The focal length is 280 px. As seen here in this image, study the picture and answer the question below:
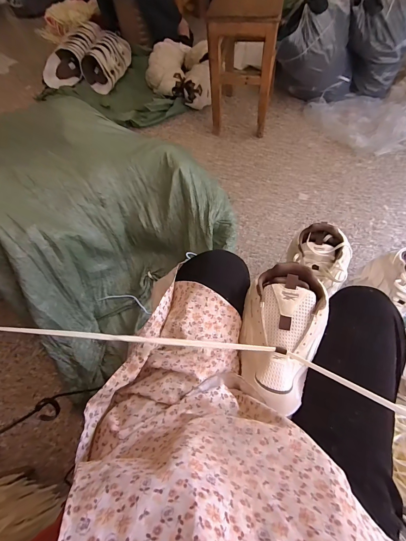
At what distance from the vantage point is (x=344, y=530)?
8.33 inches

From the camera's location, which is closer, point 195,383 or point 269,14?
point 195,383

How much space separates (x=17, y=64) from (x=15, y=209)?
1386 mm

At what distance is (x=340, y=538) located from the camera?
20.4 cm

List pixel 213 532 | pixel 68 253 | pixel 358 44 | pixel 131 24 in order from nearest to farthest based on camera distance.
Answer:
1. pixel 213 532
2. pixel 68 253
3. pixel 358 44
4. pixel 131 24

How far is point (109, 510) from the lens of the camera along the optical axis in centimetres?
19.4

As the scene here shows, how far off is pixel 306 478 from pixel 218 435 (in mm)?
87

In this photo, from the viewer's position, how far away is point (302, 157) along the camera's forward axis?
3.653 feet

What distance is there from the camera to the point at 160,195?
85.7cm

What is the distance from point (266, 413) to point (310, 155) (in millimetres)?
1069

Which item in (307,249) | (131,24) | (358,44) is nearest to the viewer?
(307,249)

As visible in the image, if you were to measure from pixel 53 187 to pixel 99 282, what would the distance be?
0.302 m

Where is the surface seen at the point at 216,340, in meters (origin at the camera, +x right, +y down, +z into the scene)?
(0.020, 0.101, 0.401)

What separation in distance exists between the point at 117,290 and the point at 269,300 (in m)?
0.659

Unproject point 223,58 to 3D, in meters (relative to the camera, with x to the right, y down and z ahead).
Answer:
(0.083, -0.876, 1.150)

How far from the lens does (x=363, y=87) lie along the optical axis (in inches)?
48.06

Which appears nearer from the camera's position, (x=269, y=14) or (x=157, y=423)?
(x=157, y=423)

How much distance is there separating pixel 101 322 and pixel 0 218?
38.8cm

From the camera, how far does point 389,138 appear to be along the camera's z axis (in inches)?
41.27

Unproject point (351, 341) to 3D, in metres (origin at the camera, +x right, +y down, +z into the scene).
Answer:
(0.210, 0.100, 0.394)

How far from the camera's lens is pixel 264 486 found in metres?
0.243

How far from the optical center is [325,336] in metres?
0.418

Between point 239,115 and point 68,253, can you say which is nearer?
point 68,253
